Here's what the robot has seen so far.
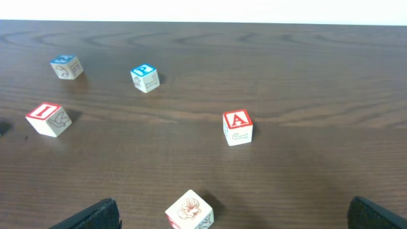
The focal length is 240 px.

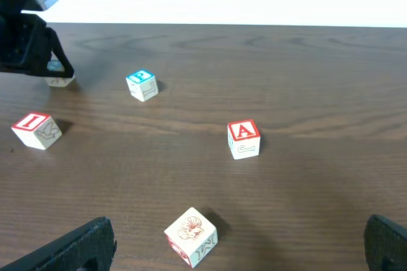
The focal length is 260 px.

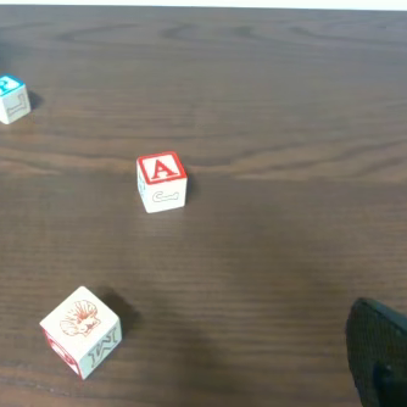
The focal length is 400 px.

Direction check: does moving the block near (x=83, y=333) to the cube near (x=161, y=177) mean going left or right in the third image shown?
right

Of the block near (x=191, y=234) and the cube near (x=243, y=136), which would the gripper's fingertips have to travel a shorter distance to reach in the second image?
the block

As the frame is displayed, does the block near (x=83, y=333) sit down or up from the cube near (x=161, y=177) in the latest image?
down

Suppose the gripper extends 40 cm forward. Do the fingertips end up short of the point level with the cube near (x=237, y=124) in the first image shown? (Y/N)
N

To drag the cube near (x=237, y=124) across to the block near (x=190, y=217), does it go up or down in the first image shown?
down

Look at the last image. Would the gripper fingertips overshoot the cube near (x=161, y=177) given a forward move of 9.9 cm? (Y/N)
N

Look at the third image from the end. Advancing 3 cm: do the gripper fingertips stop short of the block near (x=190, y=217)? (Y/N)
Y

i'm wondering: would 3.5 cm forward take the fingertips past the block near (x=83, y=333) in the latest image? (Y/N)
N

